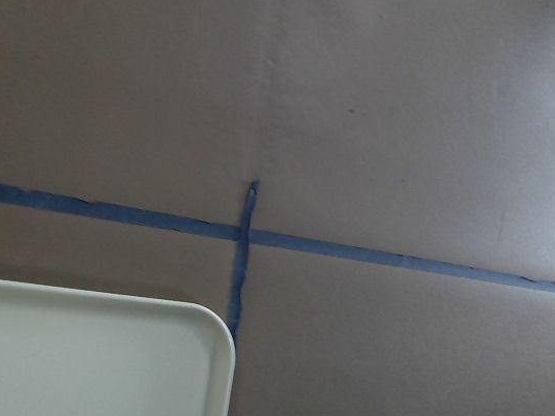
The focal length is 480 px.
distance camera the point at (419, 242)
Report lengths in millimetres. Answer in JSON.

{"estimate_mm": 398}

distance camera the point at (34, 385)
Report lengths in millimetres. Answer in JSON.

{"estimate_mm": 248}

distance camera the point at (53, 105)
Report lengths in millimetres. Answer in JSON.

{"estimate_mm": 271}

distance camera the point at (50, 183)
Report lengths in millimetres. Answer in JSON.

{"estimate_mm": 266}

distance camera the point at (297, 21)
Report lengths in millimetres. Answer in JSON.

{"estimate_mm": 363}

